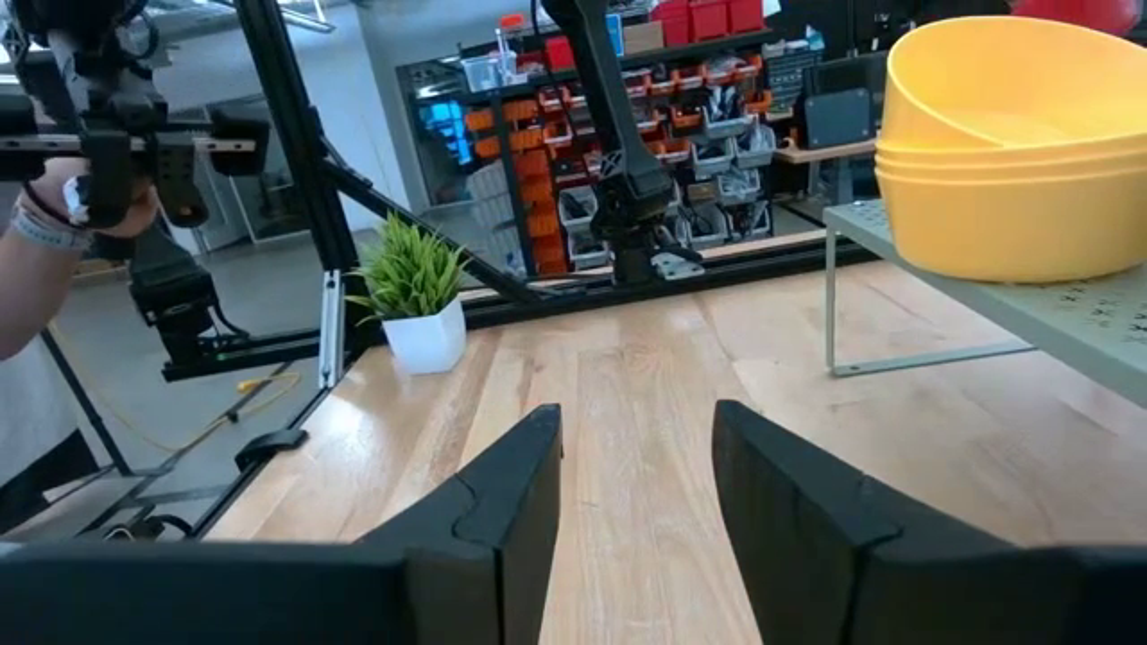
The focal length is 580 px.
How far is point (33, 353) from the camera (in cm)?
204.8
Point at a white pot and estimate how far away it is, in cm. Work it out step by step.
Position in the image: (427, 339)
Endpoints: (393, 353), (465, 330)
Apparent span = √((465 − 393)² + (353 − 330)²) = 76 px
Physical span ≈ 7.9 cm
Distance from the camera = focal length × physical span ÷ apparent span = 580 × 7.9 ÷ 76 = 60.3 cm
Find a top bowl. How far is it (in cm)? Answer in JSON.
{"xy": [1006, 81], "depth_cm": 27.6}
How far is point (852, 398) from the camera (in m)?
0.434
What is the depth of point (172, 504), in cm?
199.7
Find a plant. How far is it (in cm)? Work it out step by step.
Position in the image: (413, 267)
Endpoints: (363, 261), (450, 300)
Apparent span = √((450 − 363)² + (300 − 261)²) = 95 px
Physical span ≈ 9.5 cm
Distance from the camera = focal length × physical span ÷ apparent span = 580 × 9.5 ÷ 95 = 58.0 cm
